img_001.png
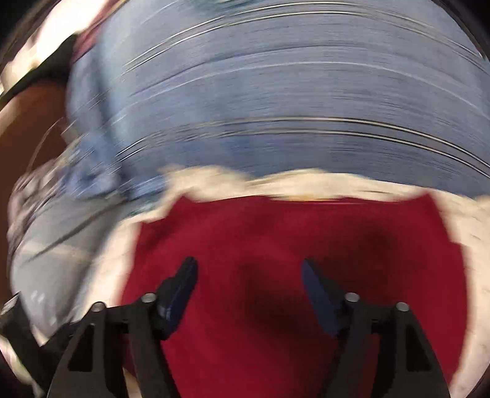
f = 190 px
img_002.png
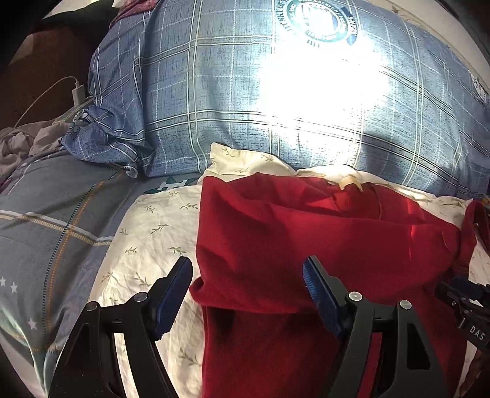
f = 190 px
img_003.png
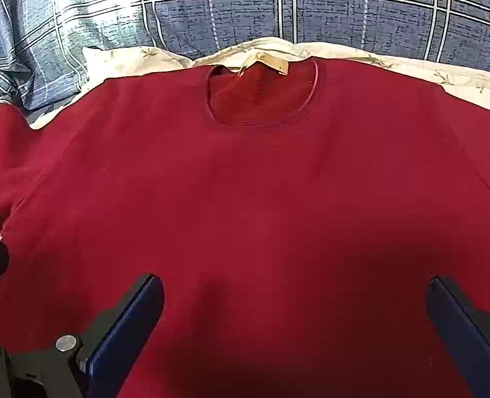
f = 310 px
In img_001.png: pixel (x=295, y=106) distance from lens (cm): 19
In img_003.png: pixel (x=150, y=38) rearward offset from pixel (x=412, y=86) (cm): 10
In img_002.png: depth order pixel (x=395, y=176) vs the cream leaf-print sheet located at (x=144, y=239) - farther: pixel (x=395, y=176)
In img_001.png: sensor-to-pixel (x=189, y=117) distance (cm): 24
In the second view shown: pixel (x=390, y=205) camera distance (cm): 24
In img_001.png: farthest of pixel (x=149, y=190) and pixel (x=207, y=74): pixel (x=149, y=190)
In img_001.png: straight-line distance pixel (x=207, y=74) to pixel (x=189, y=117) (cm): 7
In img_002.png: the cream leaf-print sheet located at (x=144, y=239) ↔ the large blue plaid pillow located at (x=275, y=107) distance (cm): 28
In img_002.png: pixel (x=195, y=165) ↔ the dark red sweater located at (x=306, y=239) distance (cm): 25
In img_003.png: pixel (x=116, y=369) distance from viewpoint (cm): 8
